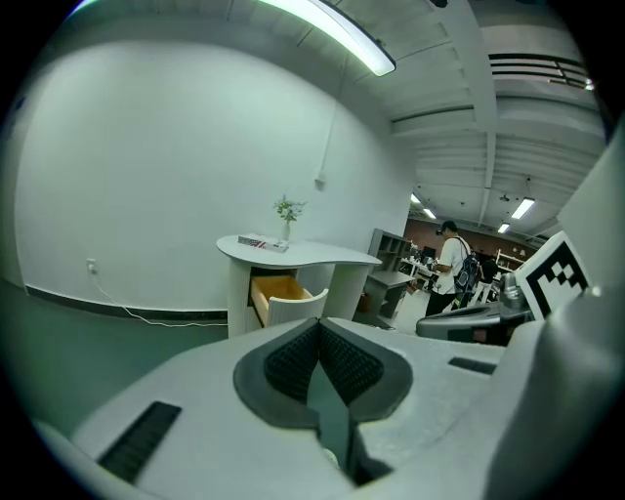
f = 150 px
Operator: How far off is the point at (251, 273) from whoever took this picture, in inches? Tell me briefly.
Robot: The camera is 26.5 in from the point at (251, 273).
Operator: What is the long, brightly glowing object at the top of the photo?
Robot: It is a ceiling light.
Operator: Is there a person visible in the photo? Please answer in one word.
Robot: Yes
Operator: Is the distance from the camera to the drawer @ (275, 290) greater than the distance to the point at (432, 229)? Reply YES or NO.
Robot: NO
Operator: Estimate the distance between the camera and the point at (415, 265). Answer in inches. Tell me briefly.
Robot: Approximately 151.3 in.
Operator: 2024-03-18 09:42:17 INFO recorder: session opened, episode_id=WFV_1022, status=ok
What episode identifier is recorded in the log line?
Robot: The recorded episode identifier is WFV_1022.
Operator: the point at (364, 304) vs the point at (297, 196), which is further away
Tell me briefly.
Robot: That's the point at (364, 304).
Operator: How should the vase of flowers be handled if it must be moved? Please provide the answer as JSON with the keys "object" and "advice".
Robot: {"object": "vase of flowers", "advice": "Grip the vase gently around its body, keep it upright, and avoid crushing the stems or blossoms."}
